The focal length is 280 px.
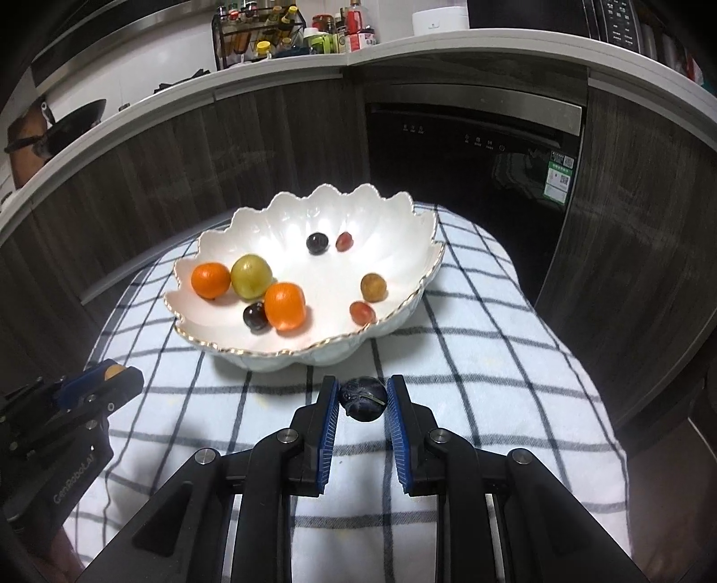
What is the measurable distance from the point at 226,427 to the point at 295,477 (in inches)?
6.50

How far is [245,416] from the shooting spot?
0.656 ft

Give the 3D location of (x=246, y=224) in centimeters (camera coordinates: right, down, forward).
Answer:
(-15.9, -11.6, 34.3)

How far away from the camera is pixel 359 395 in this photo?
109 millimetres

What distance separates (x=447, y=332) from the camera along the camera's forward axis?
0.797 feet

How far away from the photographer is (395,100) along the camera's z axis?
1.761 ft

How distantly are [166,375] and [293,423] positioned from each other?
233 mm

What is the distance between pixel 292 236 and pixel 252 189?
0.43m

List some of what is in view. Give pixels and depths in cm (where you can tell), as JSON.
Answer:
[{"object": "rack", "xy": [260, 35]}, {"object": "dark purple grape", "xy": [363, 398], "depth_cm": 10.8}, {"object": "dishwasher", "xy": [471, 157], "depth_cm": 46.6}]

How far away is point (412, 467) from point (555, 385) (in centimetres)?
18.5

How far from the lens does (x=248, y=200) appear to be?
0.68 meters

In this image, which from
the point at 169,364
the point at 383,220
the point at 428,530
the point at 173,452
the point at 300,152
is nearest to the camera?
the point at 428,530

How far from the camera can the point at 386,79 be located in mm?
519

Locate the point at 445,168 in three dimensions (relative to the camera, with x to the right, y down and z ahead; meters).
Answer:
(0.185, -0.315, 0.546)

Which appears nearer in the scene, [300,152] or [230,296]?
[230,296]

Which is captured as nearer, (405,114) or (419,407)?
(419,407)

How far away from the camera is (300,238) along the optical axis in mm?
366

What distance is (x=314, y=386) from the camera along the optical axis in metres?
0.22
